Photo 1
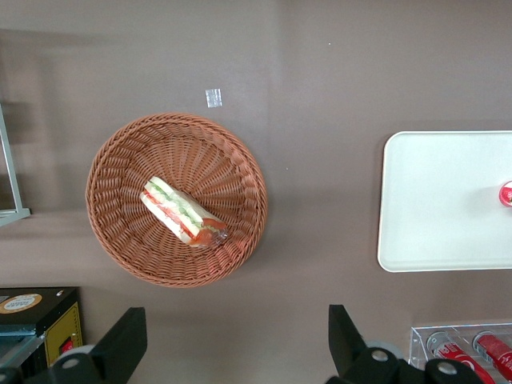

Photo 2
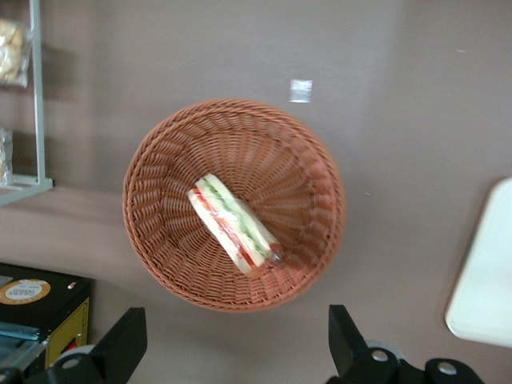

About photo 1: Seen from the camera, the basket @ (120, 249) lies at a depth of 533mm.
